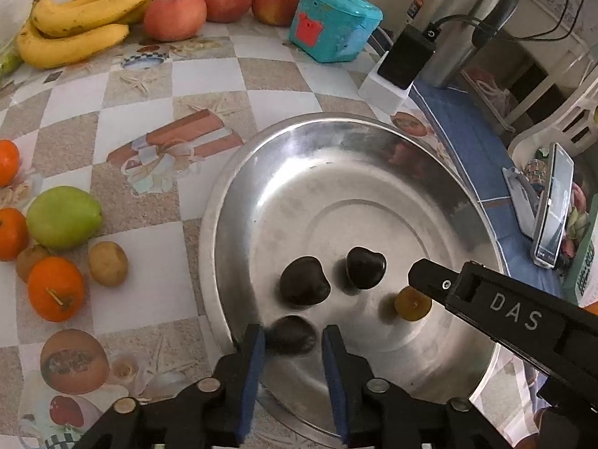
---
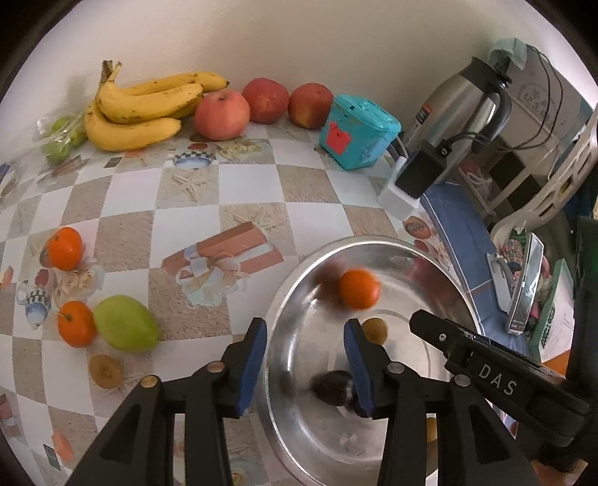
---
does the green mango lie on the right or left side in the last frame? left
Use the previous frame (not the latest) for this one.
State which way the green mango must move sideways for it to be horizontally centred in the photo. right
